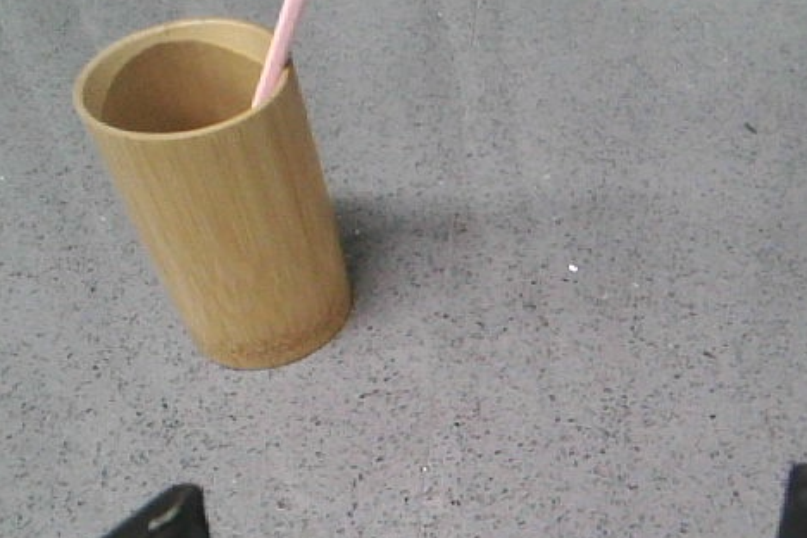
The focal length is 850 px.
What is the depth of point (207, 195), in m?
0.31
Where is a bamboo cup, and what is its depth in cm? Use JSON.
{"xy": [216, 178], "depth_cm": 30.2}
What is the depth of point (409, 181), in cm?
47.1
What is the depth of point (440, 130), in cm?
50.4
